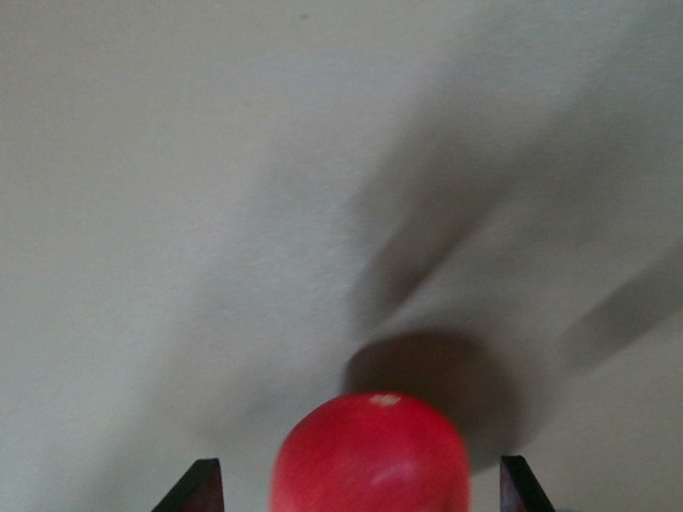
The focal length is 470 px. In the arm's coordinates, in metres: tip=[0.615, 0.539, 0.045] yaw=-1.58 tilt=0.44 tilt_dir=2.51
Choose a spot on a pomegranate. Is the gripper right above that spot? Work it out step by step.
Pomegranate: pixel (371, 488)
Going straight down, the gripper lands at: (361, 465)
Offset right in the image: about 0.011 m
Offset up in the image: about 0.019 m (as if seen from straight overhead; perspective puts the point's pixel below the landing spot)
Image right, in the arm's axes = (cos(yaw), sin(yaw)) = (cos(-1.58), sin(-1.58)) = (-0.009, -1.000)
Image up, in the arm's axes = (-sin(yaw), cos(yaw)) = (1.000, -0.009)
Move = offset right * image right + offset up * image up = 0.011 * (-0.009, -1.000) + 0.019 * (1.000, -0.009) = (0.019, -0.011) m
Goal = tip + move = (0.615, 0.539) + (0.019, -0.011) = (0.634, 0.528) m
Length of the move = sqrt(0.019^2 + (-0.011)^2) = 0.022 m
Lined up (within 0.02 m)? 0.022 >= 0.02, so no
